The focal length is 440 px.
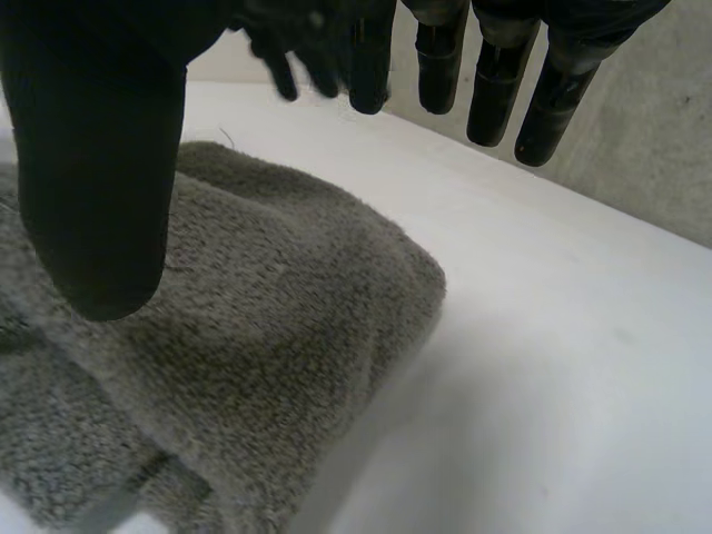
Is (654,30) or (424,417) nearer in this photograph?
(424,417)

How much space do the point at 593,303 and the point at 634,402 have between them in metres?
0.112

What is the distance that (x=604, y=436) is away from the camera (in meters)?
0.233

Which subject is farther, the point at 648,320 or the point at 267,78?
the point at 267,78

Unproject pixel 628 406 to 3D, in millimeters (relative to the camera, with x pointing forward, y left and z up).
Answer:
(256, -163, -84)

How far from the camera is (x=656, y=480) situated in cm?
21.6

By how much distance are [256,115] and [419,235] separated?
407mm

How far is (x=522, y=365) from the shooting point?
270mm

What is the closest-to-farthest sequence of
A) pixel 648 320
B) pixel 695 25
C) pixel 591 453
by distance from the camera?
pixel 591 453 → pixel 648 320 → pixel 695 25

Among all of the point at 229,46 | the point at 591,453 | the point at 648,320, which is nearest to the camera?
the point at 591,453

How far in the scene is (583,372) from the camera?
0.276 meters

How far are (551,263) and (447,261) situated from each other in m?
0.109

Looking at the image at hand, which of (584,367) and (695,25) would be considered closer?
(584,367)

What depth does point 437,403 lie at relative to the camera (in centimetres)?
23.2

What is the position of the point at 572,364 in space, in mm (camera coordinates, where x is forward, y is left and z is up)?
(280, -142, -65)

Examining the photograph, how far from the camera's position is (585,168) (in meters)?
0.625

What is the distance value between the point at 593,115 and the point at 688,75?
0.355ft

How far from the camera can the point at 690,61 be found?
20.34 inches

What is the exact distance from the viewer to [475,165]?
66.2cm

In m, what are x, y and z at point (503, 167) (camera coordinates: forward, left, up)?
(0.677, -0.234, 0.149)

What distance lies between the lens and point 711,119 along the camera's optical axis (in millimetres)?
516

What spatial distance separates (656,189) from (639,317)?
0.310 m

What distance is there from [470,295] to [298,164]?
1.099ft
